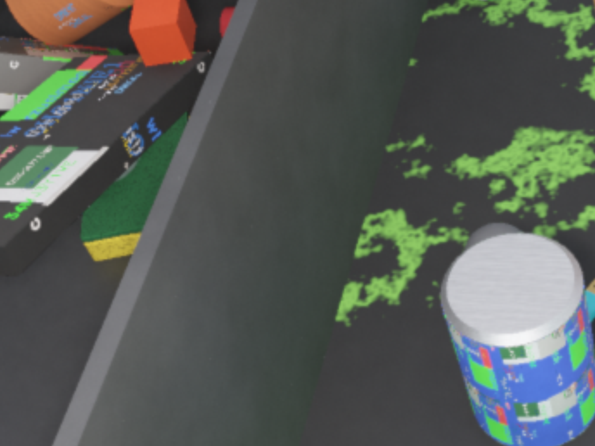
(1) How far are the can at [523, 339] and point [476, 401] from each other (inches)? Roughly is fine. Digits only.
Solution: 3
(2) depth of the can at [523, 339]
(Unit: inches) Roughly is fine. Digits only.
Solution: 25
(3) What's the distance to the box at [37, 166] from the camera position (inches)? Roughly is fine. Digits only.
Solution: 29
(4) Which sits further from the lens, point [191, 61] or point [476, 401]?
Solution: point [191, 61]
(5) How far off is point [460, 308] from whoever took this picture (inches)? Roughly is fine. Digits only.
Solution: 26
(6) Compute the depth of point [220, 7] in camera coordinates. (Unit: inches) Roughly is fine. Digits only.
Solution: 42
